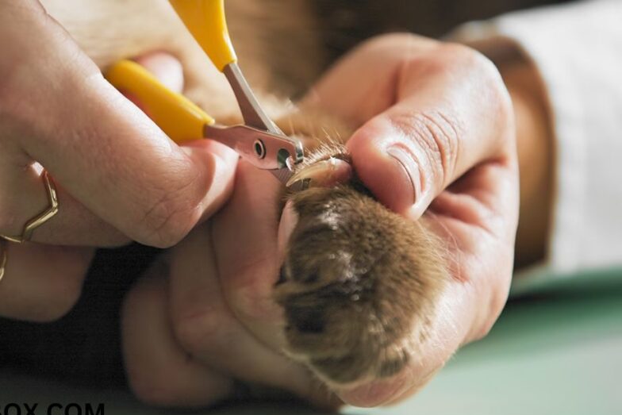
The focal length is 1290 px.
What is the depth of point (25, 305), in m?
0.306
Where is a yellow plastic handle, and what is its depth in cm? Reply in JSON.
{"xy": [159, 101], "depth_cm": 29.3}
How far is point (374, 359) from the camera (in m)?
0.240
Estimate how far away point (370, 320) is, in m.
0.240
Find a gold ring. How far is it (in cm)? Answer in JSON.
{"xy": [40, 216], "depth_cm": 28.1}
